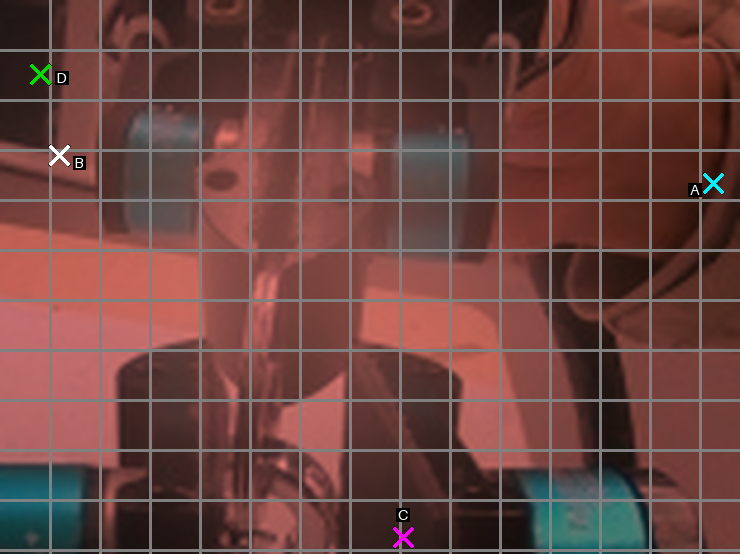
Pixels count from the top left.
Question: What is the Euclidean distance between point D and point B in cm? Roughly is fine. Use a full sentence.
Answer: In the real scene, point D and point B are separated by 16 cm, point to point.

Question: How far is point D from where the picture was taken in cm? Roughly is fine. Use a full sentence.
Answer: Point D appears at a camera distance of 197 cm.

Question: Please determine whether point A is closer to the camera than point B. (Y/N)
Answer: Y.

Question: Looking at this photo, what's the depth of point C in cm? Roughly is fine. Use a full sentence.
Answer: The distance between the camera and point C comes out to 9 cm.

